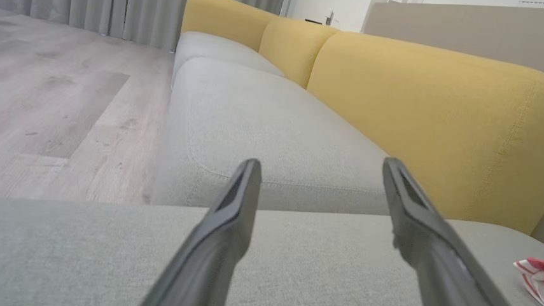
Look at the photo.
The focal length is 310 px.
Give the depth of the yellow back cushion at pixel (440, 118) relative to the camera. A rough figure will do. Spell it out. Seventy-four centimetres
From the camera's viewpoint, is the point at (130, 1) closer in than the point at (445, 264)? No
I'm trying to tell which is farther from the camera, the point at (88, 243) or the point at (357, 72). The point at (357, 72)
